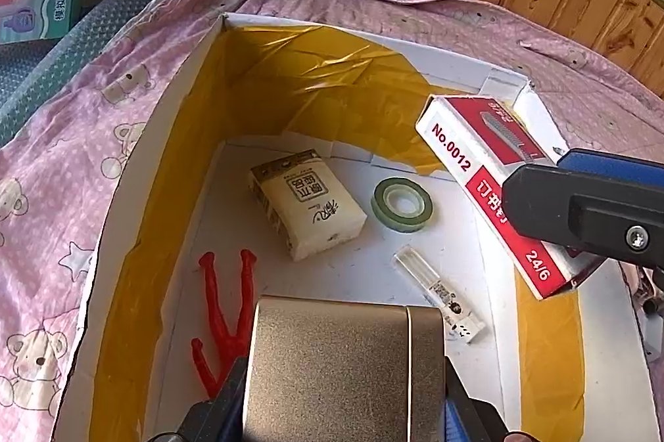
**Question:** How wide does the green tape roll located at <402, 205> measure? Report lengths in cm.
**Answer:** 4.8 centimeters

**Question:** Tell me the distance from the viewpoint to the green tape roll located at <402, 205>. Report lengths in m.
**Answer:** 0.313 meters

